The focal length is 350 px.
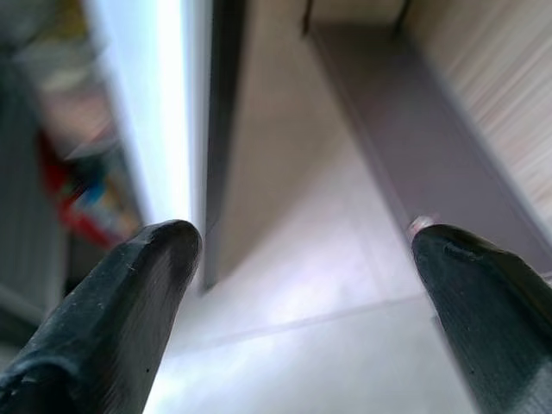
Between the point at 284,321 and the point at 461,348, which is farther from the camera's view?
the point at 284,321

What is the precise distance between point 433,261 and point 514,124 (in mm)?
1105

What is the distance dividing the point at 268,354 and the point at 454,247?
0.68 metres

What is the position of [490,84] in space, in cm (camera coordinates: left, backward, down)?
(-62.8, -102.0, -35.0)

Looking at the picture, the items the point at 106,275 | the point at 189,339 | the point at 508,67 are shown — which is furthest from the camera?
the point at 508,67

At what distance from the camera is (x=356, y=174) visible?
0.93 metres

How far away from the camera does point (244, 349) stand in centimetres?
68.8

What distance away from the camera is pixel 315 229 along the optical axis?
2.755 ft

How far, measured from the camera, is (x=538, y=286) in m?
0.06

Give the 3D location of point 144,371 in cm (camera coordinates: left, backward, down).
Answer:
(2.7, -7.1, 3.4)

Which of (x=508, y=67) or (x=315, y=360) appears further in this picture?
(x=508, y=67)

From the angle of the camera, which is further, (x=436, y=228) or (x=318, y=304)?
(x=318, y=304)

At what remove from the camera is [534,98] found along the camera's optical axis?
2.961 ft

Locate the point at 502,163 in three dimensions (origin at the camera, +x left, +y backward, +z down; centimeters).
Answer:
(-66.7, -102.5, -11.8)

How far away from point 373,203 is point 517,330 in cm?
85.7

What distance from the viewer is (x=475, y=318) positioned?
0.243 feet

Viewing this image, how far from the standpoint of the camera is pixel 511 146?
3.264 feet

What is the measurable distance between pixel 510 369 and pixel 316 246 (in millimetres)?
763

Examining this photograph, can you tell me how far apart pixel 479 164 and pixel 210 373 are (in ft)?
3.02

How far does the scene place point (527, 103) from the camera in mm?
923

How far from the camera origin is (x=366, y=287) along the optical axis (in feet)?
2.61

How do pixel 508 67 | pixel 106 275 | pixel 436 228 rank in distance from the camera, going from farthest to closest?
pixel 508 67
pixel 436 228
pixel 106 275

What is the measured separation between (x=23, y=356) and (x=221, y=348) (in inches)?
26.83
